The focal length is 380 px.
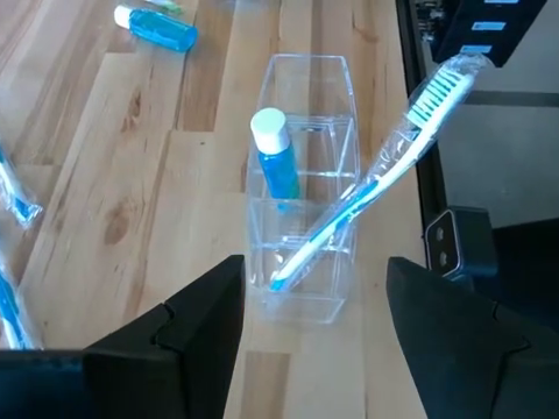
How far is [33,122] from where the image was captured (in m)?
0.369

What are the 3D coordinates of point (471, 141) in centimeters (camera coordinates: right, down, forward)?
(68.8, -24.5, 134.8)

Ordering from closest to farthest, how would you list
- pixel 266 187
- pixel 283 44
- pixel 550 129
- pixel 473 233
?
pixel 473 233
pixel 266 187
pixel 283 44
pixel 550 129

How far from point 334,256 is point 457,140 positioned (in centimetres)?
124.1

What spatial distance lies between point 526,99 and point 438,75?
61.85 inches

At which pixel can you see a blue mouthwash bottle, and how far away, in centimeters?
[277, 157], 24.7 centimeters

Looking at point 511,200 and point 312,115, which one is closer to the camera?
point 312,115

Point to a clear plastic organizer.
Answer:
(327,265)

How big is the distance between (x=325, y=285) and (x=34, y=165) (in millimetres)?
286

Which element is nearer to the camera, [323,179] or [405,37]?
[323,179]

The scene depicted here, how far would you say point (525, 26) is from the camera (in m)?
0.569

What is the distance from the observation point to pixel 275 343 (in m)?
0.273

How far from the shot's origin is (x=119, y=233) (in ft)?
1.032

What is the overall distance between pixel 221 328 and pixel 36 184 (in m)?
0.332

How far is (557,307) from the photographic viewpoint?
21.97 inches

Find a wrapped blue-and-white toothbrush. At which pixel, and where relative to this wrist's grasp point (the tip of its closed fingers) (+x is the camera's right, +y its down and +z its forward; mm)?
[373,191], offset (41, -30, 98)

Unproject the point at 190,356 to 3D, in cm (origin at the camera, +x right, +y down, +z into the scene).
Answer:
(-1.5, 2.5, 6.4)

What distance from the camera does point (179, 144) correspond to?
0.354 metres

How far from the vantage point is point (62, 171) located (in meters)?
0.343

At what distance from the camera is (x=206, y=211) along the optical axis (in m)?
0.322
